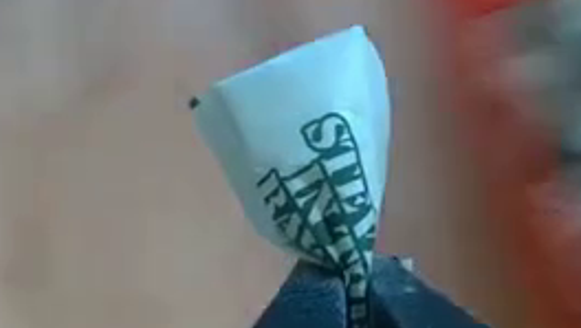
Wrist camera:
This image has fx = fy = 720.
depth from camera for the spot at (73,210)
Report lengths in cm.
It's about 24.7 cm away.
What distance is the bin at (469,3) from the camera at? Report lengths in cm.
The bin at (469,3) sits about 20.4 cm away.
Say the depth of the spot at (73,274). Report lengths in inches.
Estimated at 9.5 in.
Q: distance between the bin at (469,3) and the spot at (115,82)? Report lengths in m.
Approximately 0.125 m.
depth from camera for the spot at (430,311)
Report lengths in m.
Depth: 0.084 m.
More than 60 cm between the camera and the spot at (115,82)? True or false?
false
